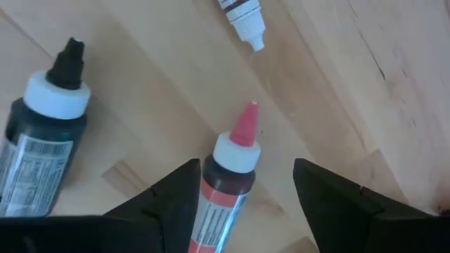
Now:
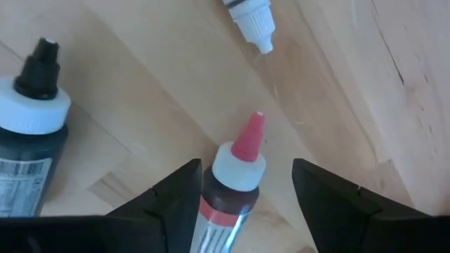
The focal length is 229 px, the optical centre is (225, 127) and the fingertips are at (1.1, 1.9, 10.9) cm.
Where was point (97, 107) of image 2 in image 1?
[113, 99]
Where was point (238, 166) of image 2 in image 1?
[236, 150]
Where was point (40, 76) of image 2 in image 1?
[68, 69]
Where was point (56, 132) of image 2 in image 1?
[78, 118]
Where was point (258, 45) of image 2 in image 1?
[251, 43]
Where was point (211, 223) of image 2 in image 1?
[212, 202]
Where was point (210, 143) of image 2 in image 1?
[210, 132]
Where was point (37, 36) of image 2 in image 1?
[68, 36]
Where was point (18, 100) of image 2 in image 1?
[49, 89]
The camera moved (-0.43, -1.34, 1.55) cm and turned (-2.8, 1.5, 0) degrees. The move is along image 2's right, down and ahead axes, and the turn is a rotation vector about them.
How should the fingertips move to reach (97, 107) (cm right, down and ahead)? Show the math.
Match in image 1: (113, 99)
Lens distortion: small
Corrected for the turn = (113, 99) rotated by (2.8, -1.5, 0) degrees = (105, 87)
Disparity in y = 87 - 107 = -20 px
Pixels from centre = 87 - 127 = -40 px
Depth = (focal length · move down - pixels from centre · move ahead) / disparity = (229 · (-1.34) - (-40) · 1.55) / (-20) = (-306.86 - (-62)) / (-20) = -244.86 / (-20) = 12.2 cm
Right of the camera = (x - centre x) · depth / focal length = (97 - 225) · 12.2 / 229 = -6.8 cm
Down from the camera = (y - centre y) · depth / focal length = (107 - 127) · 12.2 / 229 = -1.1 cm
From the fingertips = (right, down, depth) - fingertips = (-6.8, -1.1, 12.2) - (1.1, 1.9, 10.9) = (-7.9, -3.0, 1.3) cm
Would closing now pinch that exact spot? no
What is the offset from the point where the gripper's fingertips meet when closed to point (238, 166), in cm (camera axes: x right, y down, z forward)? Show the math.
Match in image 1: (236, 150)
Lens distortion: small
Corrected for the turn = (236, 150) rotated by (2.8, -1.5, 0) degrees = (230, 139)
Disparity in y = 139 - 166 = -27 px
Pixels from centre = 139 - 127 = 12 px
Depth = (focal length · move down - pixels from centre · move ahead) / disparity = (229 · (-1.34) - 12 · 1.55) / (-27) = (-306.86 - 18.6) / (-27) = -325.46 / (-27) = 12.1 cm
Right of the camera = (x - centre x) · depth / focal length = (238 - 225) · 12.1 / 229 = 0.7 cm
Down from the camera = (y - centre y) · depth / focal length = (166 - 127) · 12.1 / 229 = 2.1 cm
From the fingertips = (right, down, depth) - fingertips = (0.7, 2.1, 12.1) - (1.1, 1.9, 10.9) = (-0.4, 0.2, 1.2) cm
Would closing now pinch that exact spot? maybe
